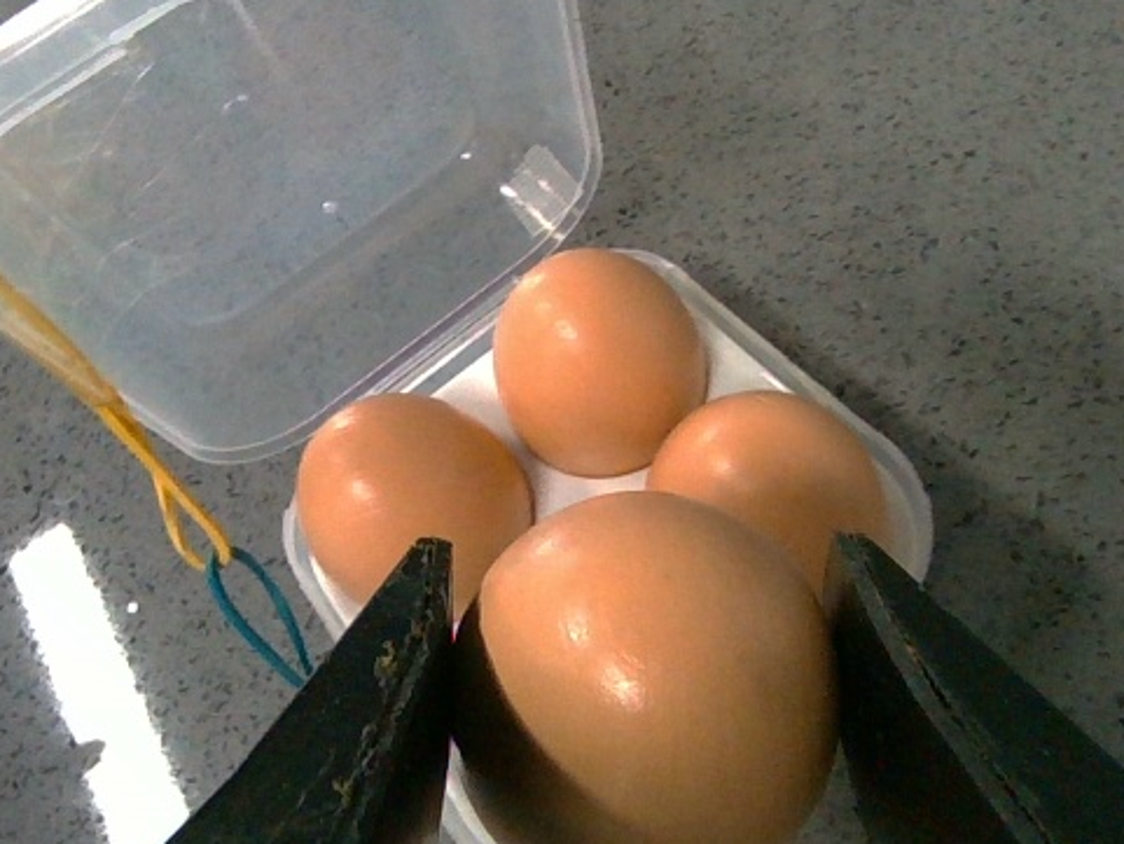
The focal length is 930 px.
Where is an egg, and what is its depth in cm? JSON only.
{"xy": [599, 354], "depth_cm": 16.7}
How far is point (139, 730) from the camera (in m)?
0.210
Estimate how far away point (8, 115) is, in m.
0.110
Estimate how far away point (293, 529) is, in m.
0.183
